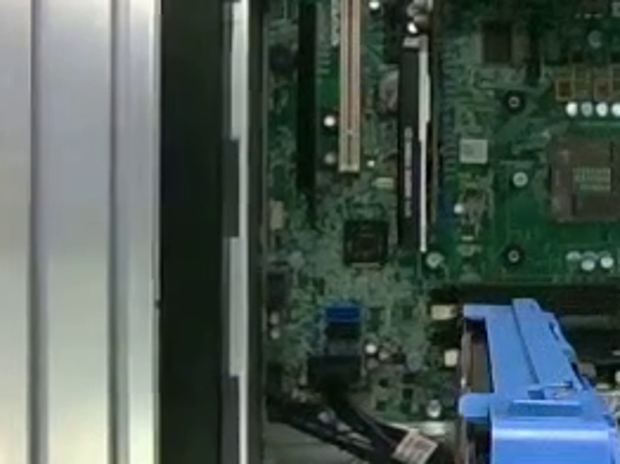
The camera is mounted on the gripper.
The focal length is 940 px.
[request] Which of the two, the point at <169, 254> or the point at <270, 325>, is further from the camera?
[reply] point at <270, 325>
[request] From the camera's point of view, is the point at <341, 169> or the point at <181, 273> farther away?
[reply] point at <341, 169>
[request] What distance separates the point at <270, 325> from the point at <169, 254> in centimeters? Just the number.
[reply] 15.5
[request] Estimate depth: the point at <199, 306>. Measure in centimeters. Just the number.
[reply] 30.9
